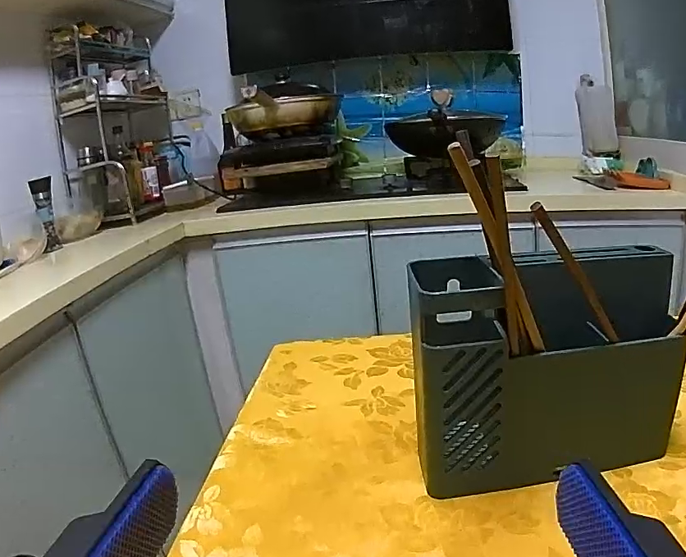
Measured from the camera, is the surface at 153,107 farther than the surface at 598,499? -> yes
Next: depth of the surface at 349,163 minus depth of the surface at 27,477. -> 103.9 cm
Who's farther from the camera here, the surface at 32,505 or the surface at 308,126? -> the surface at 308,126
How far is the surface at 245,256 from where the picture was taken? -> 116.2 cm
